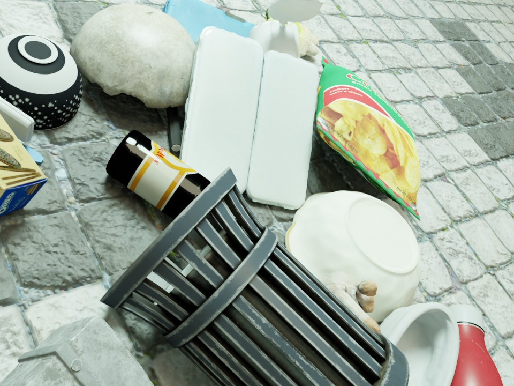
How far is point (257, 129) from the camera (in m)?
0.611
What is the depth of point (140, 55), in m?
0.593
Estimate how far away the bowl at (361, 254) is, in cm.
62.8
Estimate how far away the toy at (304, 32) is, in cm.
87.4
